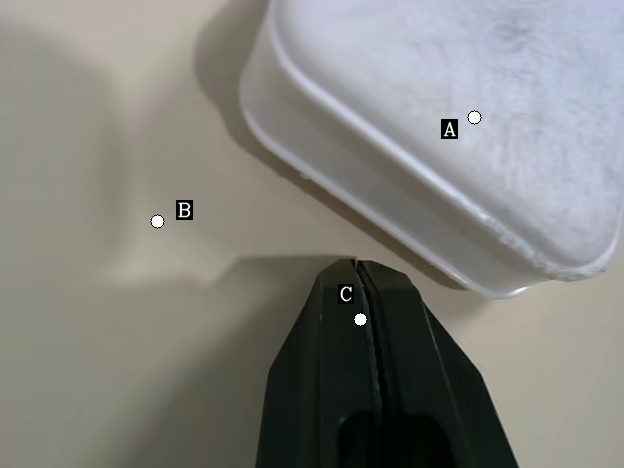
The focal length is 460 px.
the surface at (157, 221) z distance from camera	3 inches
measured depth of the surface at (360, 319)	3 inches
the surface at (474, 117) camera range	3 inches
